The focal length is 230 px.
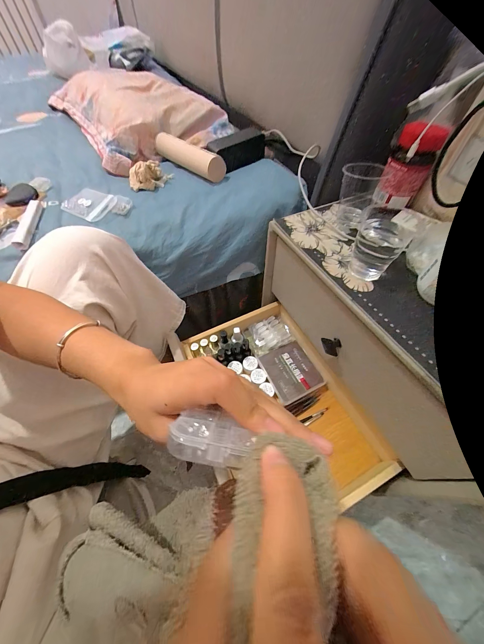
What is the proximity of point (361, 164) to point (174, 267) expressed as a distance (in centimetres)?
36.6

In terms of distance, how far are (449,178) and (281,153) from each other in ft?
1.205

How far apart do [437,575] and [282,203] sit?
820 millimetres

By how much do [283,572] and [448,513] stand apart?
0.738 metres

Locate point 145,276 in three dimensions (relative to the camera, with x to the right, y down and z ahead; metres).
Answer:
(-0.169, -0.080, 0.409)

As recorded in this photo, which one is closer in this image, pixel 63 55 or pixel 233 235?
pixel 233 235

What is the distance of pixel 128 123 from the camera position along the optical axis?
0.510m

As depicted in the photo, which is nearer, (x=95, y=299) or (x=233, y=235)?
(x=95, y=299)

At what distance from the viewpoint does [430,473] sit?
11.80 inches

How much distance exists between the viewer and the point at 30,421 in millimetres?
298

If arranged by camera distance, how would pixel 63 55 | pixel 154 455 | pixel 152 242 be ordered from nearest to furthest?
pixel 152 242 → pixel 154 455 → pixel 63 55

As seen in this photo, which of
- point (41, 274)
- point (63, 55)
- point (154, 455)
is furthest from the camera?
point (63, 55)

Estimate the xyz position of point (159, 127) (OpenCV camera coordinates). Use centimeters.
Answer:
(-19.0, -45.0, 53.8)

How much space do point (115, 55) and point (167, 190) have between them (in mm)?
1062

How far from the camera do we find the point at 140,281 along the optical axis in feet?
1.294

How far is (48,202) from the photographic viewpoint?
18.00 inches

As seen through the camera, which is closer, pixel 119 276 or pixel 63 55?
pixel 119 276

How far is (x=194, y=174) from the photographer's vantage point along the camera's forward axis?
0.531 metres

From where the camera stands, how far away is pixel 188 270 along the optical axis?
1.577ft

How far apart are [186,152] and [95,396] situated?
20.64 inches

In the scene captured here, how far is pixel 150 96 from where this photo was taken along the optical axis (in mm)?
601

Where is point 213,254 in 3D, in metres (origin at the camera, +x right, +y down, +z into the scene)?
(-0.057, -0.139, 0.476)

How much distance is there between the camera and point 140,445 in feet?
1.951
